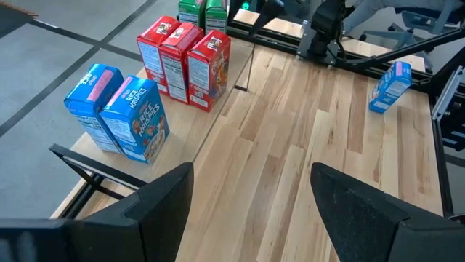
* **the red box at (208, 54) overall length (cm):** 14
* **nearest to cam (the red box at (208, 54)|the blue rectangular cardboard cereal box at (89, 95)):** blue rectangular cardboard cereal box
